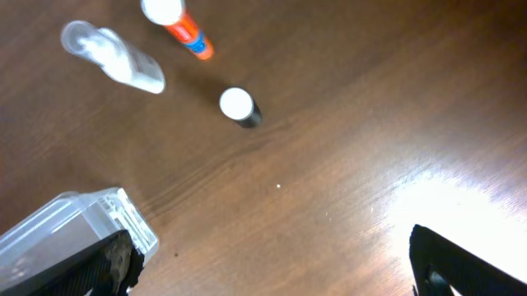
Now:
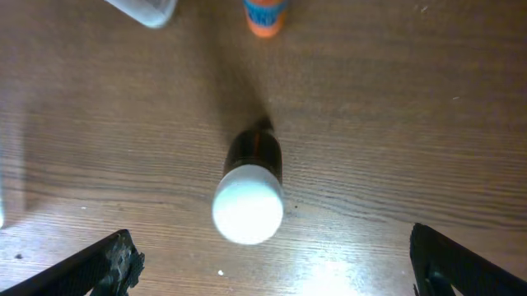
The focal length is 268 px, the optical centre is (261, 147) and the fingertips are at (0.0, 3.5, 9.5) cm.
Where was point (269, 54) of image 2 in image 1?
[217, 64]
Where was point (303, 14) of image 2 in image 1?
[217, 34]
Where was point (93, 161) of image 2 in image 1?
[178, 175]
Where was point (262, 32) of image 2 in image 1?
[206, 55]
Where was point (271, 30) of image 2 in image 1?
[208, 50]
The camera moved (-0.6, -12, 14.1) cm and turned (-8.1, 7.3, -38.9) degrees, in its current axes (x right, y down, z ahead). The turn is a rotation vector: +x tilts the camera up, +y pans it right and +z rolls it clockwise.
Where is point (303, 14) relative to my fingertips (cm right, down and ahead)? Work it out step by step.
In image 1: (217, 34)
Lens distortion: small
Corrected for the turn = (217, 34) rotated by (8.1, -7.3, 38.9) degrees = (281, -27)
Parallax in y = -27 - 14 = -41 px
Pixels from centre = -27 - 147 = -174 px
Depth = (focal length * move down - pixels from centre * move ahead) / parallax = (268 * (-12) - (-174) * 14.1) / (-41) = (-3216 - (-2453.4)) / (-41) = -762.6 / (-41) = 18.6 cm
Right of the camera = (x - centre x) * depth / focal length = (303 - 261) * 18.6 / 268 = 2.9 cm
Down from the camera = (y - centre y) * depth / focal length = (14 - 147) * 18.6 / 268 = -9.2 cm
From the fingertips = (right, down, depth) - fingertips = (2.9, -9.2, 18.6) - (0.0, 3.5, 9.5) = (2.9, -12.7, 9.1) cm
Between the fingers? no
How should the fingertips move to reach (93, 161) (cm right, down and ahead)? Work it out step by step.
In image 1: (178, 175)
Lens distortion: small
Corrected for the turn = (178, 175) rotated by (8.1, -7.3, 38.9) degrees = (154, 67)
Parallax in y = 67 - 161 = -94 px
Pixels from centre = 67 - 147 = -80 px
Depth = (focal length * move down - pixels from centre * move ahead) / parallax = (268 * (-12) - (-80) * 14.1) / (-94) = (-3216 - (-1128)) / (-94) = -2088 / (-94) = 22.2 cm
Right of the camera = (x - centre x) * depth / focal length = (93 - 261) * 22.2 / 268 = -13.9 cm
Down from the camera = (y - centre y) * depth / focal length = (161 - 147) * 22.2 / 268 = 1.2 cm
From the fingertips = (right, down, depth) - fingertips = (-13.9, 1.2, 22.2) - (0.0, 3.5, 9.5) = (-13.9, -2.3, 12.7) cm
Between the fingers? no
